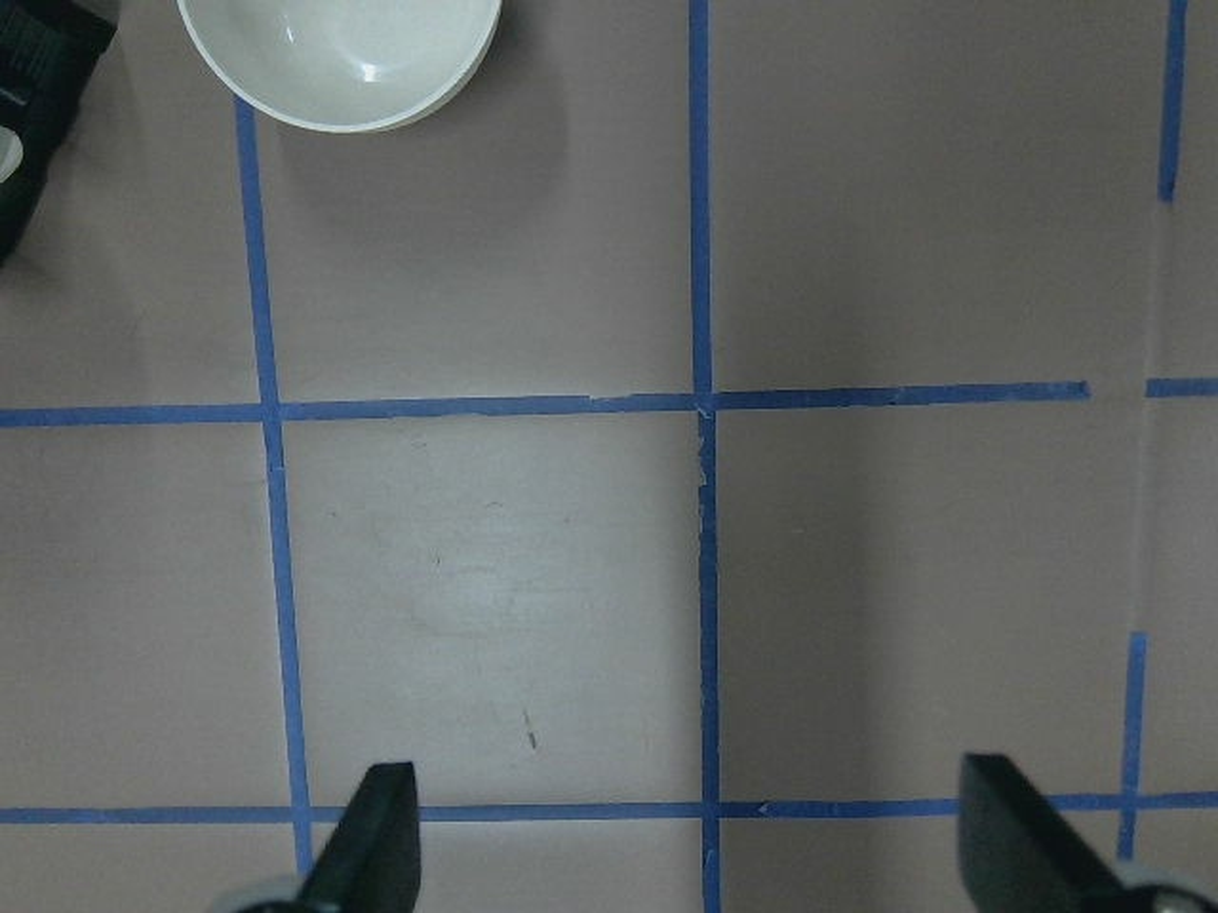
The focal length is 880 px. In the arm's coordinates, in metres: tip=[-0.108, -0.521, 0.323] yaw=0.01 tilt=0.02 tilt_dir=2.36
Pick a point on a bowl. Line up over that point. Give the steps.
Bowl: pixel (324, 65)
Going straight down, the gripper lands at: (651, 505)
Error right in the picture: about -0.166 m
Error up in the picture: about 0.238 m
Picture right, in the arm's axes = (cos(yaw), sin(yaw)) = (cos(0.01), sin(0.01)) = (1.000, 0.010)
Picture up, in the arm's axes = (-sin(yaw), cos(yaw)) = (-0.010, 1.000)
Move = error right * picture right + error up * picture up = -0.166 * (1.000, 0.010) + 0.238 * (-0.010, 1.000) = (-0.168, 0.236) m
New position = tip + move = (-0.108, -0.521) + (-0.168, 0.236) = (-0.276, -0.285) m
Length of the move = sqrt((-0.168)^2 + 0.236^2) = 0.290 m
Lined up to begin with (within 0.02 m)? 0.290 >= 0.02, so no
